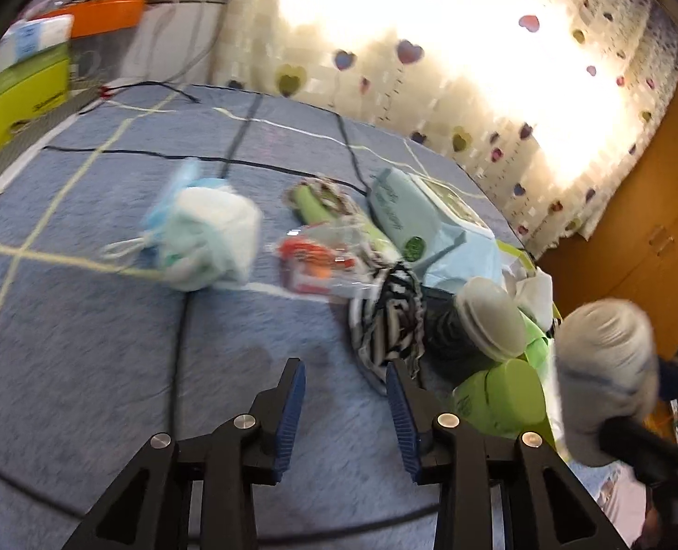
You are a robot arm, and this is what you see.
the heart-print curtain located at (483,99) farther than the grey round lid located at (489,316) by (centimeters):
39.3
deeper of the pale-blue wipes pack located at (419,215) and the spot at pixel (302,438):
pale-blue wipes pack located at (419,215)
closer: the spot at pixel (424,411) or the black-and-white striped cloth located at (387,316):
spot at pixel (424,411)
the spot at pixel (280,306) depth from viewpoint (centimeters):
18.7
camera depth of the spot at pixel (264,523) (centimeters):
9.7
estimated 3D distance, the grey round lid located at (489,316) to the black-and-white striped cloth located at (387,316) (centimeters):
7.4
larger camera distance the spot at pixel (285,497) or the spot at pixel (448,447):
spot at pixel (285,497)
